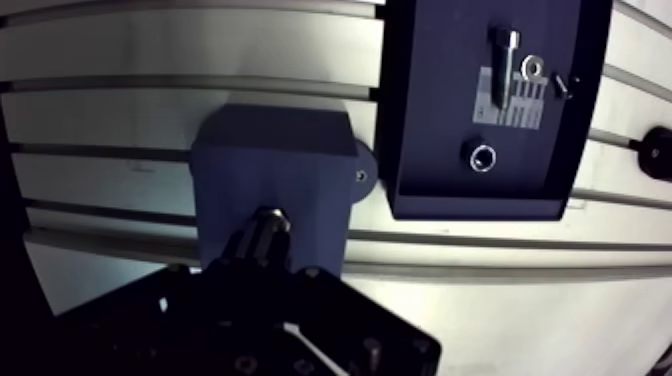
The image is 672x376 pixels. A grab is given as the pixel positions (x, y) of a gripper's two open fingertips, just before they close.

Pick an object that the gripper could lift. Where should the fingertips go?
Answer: [[448, 151], [505, 155]]

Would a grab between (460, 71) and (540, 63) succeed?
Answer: Yes

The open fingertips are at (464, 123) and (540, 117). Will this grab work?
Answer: No

